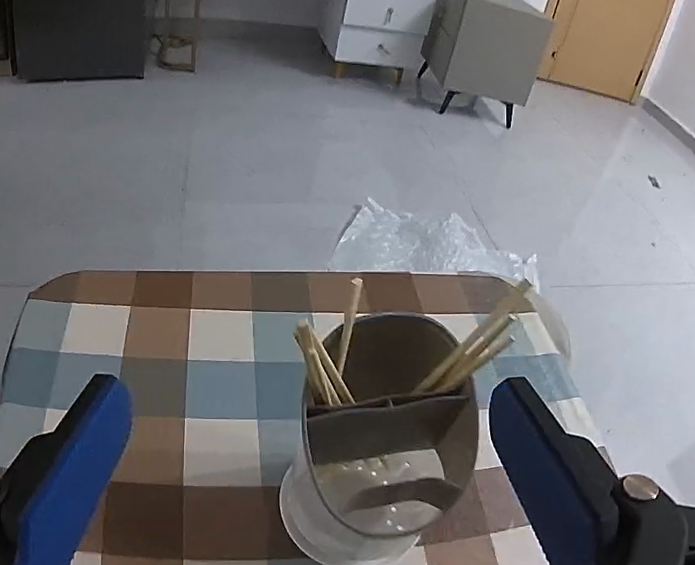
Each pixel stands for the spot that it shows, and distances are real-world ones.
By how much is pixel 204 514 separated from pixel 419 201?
1.136 m

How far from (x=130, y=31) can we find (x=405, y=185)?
1.049 metres

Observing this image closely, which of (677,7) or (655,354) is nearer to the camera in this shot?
(655,354)

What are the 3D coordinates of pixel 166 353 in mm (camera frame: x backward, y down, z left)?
(-456, 68, 168)

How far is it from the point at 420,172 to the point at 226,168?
22.52 inches

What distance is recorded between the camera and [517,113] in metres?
2.052

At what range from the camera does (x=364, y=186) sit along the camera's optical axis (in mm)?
1378

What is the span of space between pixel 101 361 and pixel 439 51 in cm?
173.2

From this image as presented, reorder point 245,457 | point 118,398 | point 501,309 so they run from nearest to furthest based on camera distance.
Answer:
1. point 118,398
2. point 245,457
3. point 501,309

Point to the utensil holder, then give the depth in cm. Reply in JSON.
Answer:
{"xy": [381, 434], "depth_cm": 31.0}

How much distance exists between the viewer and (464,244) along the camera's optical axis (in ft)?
3.874

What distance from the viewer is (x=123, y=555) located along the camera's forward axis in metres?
0.317

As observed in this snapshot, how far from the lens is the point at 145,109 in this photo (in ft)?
4.764

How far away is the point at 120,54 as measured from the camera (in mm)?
1505

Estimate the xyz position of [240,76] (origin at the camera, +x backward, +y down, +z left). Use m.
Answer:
(-1.743, -0.753, 0.387)

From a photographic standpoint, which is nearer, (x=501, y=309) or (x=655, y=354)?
(x=501, y=309)

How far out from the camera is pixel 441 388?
31.3 centimetres

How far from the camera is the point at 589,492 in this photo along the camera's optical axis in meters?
0.077
